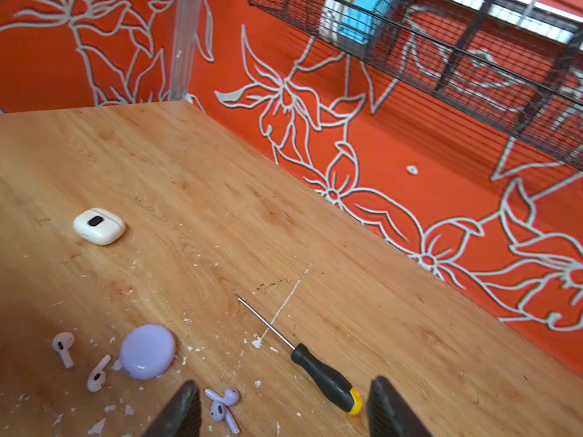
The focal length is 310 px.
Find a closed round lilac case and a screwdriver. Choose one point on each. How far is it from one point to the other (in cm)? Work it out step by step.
Closed round lilac case: pixel (147, 351), depth: about 29.0 cm
Screwdriver: pixel (324, 378), depth: about 33.1 cm
Gap across the image: about 17.9 cm
Depth gap = 33.1 - 29.0 = 4.1 cm
Straight-line distance = sqrt(gap across the image^2 + depth gap^2) = sqrt(17.9^2 + 4.1^2) = 18.4 cm
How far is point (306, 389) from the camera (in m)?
0.34
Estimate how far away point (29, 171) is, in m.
0.44
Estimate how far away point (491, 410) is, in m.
0.40
